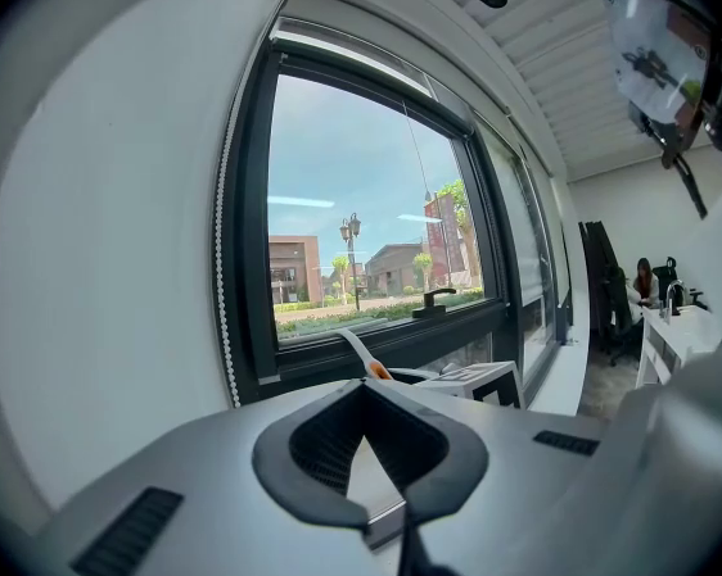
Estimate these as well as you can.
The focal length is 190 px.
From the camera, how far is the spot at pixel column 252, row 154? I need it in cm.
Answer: The depth is 26.7 cm.
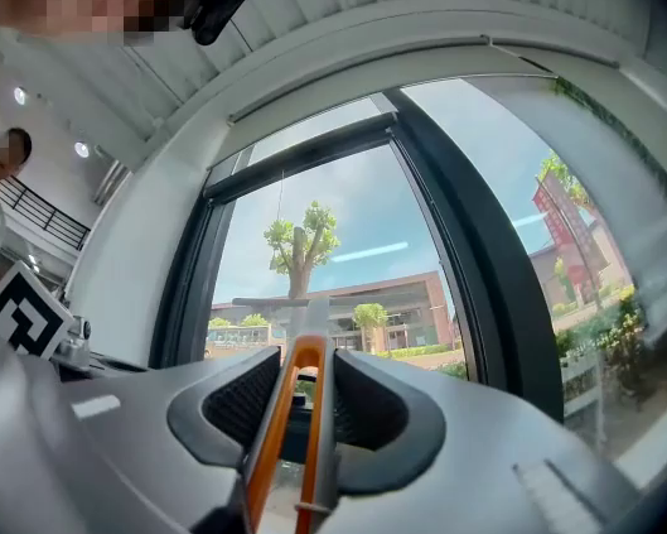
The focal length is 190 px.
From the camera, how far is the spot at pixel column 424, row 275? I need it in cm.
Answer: The depth is 42.6 cm.
